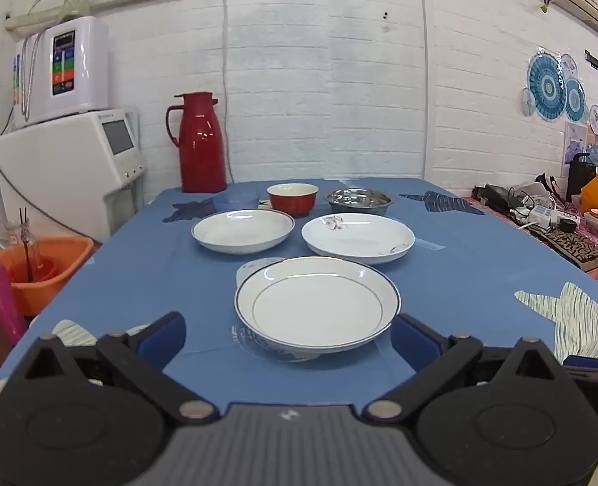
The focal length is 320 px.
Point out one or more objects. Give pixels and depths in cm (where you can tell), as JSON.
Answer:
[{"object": "red bowl", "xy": [293, 198], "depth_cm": 62.7}, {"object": "small blue bowl", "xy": [236, 200]}, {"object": "steel bowl", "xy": [358, 200]}, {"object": "red flask", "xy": [200, 145], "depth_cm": 84.5}, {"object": "flowered plate", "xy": [357, 236], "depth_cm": 55.6}]

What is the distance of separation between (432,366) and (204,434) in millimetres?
59

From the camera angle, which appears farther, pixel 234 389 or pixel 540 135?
pixel 540 135

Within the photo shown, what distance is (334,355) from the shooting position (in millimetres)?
298

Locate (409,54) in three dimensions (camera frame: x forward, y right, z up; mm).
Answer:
(909, 377, 635)

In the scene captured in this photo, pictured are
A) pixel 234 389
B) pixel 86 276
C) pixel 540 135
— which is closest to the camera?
pixel 234 389

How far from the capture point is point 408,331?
119 mm

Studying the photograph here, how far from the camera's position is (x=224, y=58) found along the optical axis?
2.803 feet

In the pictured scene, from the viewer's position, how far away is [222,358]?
0.957 ft

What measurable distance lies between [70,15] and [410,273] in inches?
42.64

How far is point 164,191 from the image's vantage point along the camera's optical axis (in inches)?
36.37

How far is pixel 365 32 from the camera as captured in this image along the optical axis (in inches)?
34.12

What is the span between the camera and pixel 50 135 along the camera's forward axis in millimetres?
634

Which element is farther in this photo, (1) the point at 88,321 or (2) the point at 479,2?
(2) the point at 479,2

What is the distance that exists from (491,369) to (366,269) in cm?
31.9

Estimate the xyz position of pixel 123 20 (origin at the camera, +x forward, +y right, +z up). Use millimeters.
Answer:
(739, -565, 719)

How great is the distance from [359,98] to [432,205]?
0.447 meters

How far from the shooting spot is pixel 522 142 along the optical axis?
1.077 meters
